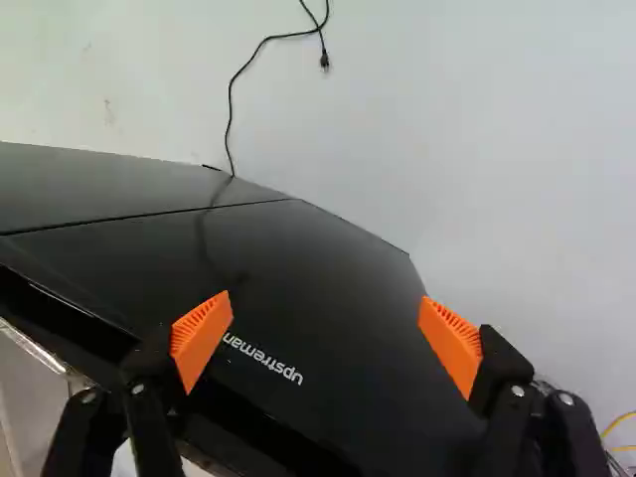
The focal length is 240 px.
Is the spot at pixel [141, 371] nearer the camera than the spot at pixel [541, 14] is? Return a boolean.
true

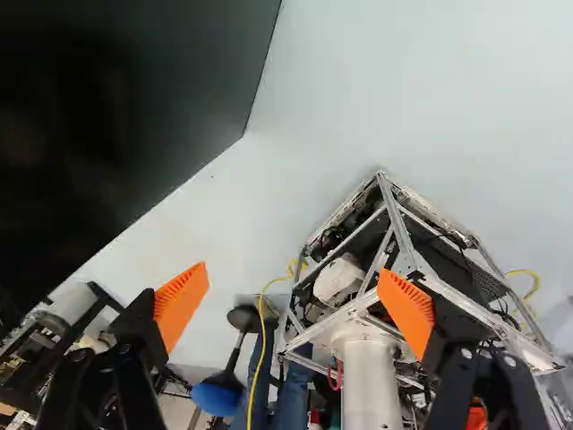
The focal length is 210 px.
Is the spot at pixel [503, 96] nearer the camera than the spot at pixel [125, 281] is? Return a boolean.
true

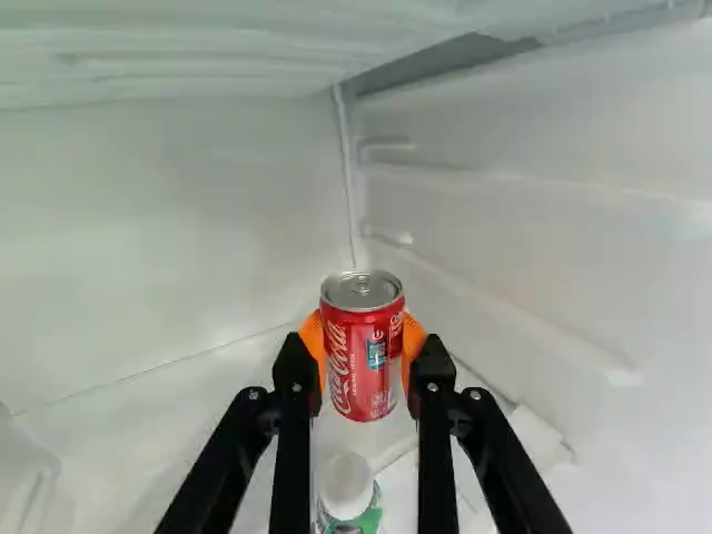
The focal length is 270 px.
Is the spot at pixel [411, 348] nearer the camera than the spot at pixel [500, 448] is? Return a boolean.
false

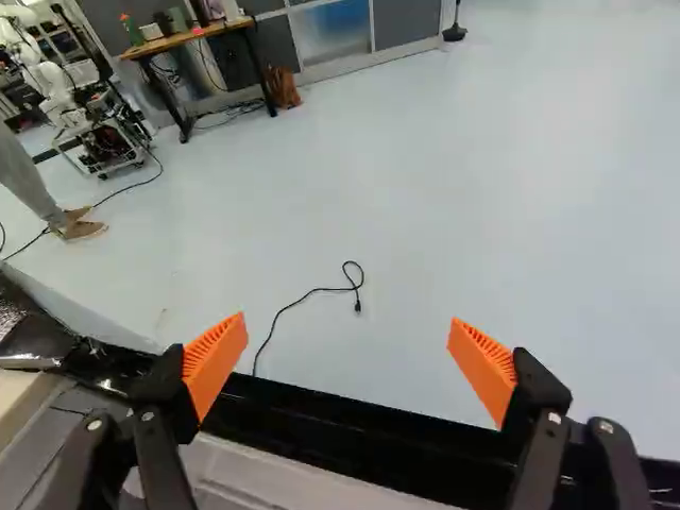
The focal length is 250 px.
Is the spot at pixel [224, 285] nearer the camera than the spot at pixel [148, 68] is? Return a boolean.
true

